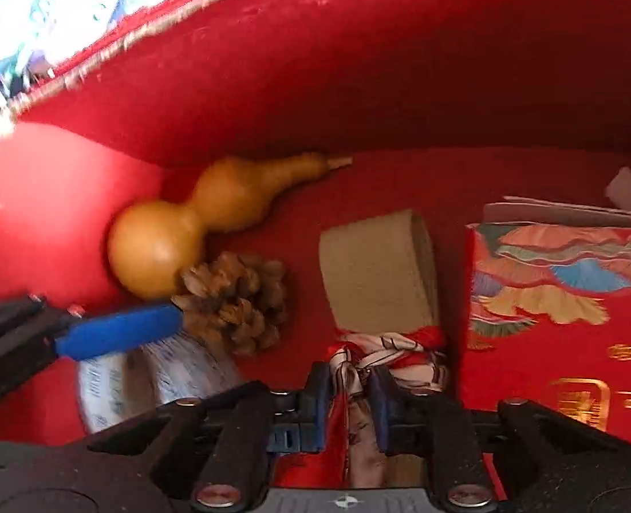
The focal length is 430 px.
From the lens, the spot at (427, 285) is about 17 cm away.
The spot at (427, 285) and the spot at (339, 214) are 7 cm apart.
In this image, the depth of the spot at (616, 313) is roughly 12 cm.
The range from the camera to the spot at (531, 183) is 17 cm.
